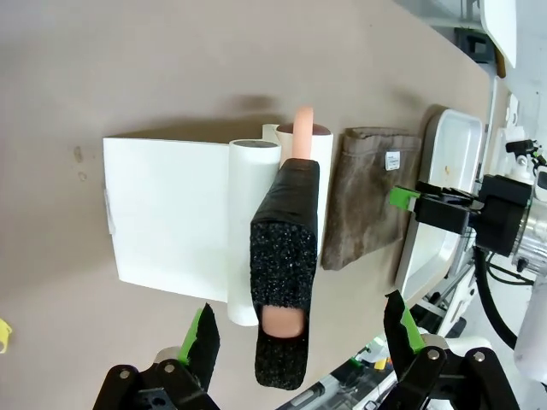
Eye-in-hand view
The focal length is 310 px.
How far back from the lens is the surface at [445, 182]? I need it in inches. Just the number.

22.1

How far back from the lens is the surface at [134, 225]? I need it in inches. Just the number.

7.3

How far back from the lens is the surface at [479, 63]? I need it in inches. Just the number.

95.7

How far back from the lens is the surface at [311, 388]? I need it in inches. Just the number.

30.7

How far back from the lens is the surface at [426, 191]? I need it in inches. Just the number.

13.4

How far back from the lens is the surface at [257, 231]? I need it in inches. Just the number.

3.6

